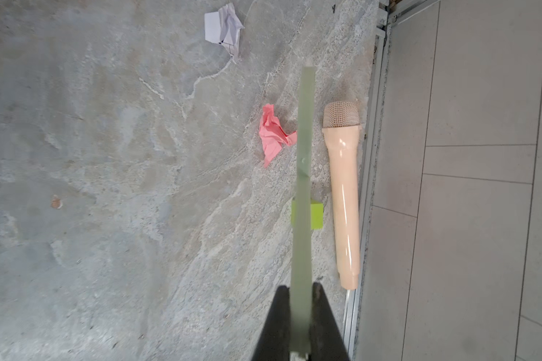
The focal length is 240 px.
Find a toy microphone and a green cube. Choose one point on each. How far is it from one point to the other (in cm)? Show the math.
Toy microphone: pixel (344, 190), depth ≈ 31.0 cm
Green cube: pixel (317, 214), depth ≈ 29.6 cm
Offset across the image ≈ 4.4 cm
Depth offset = 31.0 - 29.6 = 1.4 cm
Total distance = √(offset across the image² + depth offset²) = √(4.4² + 1.4²) = 4.6 cm
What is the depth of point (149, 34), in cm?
24.4
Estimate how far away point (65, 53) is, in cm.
21.8
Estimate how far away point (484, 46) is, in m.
0.29
